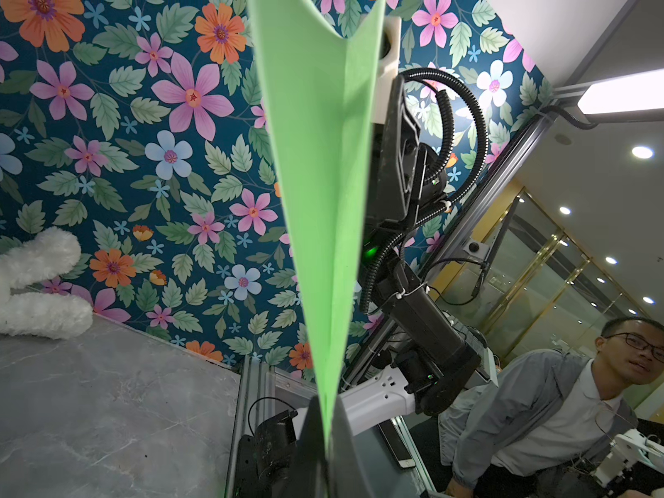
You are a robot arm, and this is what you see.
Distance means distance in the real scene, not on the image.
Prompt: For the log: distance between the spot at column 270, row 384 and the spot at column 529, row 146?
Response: That's roughly 32.8 inches.

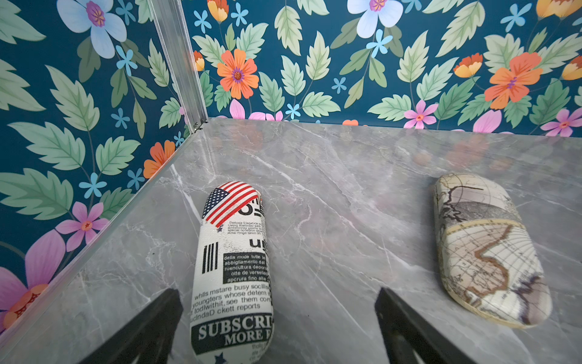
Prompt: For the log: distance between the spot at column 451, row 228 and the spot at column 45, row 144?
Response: That's roughly 17.4 inches.

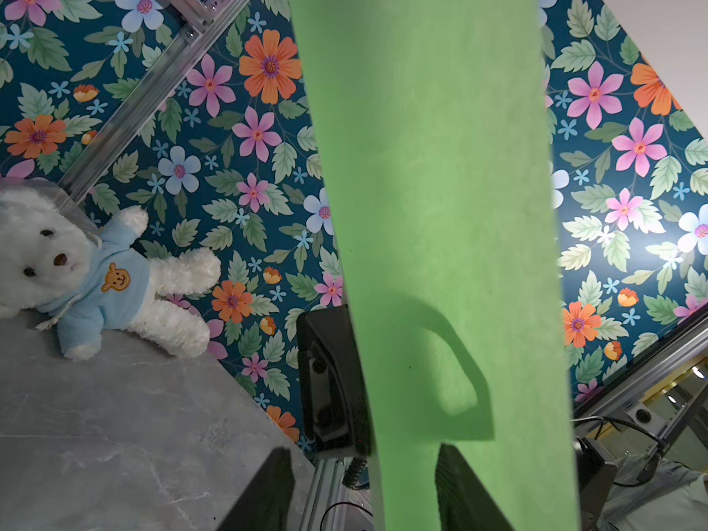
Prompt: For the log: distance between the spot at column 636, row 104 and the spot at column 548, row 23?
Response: That's roughly 8.1 inches.

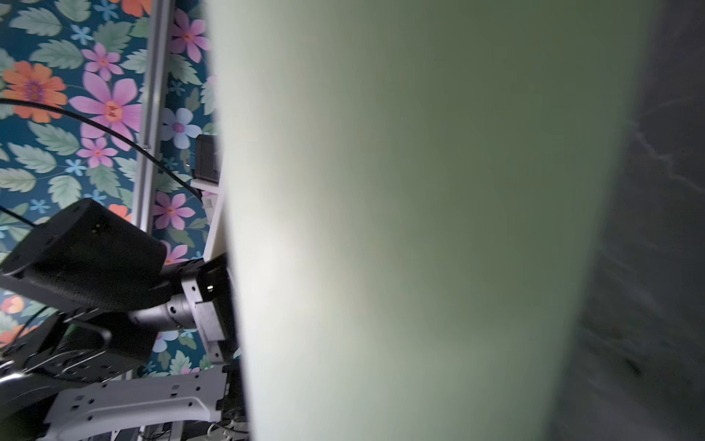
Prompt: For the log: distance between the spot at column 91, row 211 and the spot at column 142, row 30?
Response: That's roughly 24.7 inches.

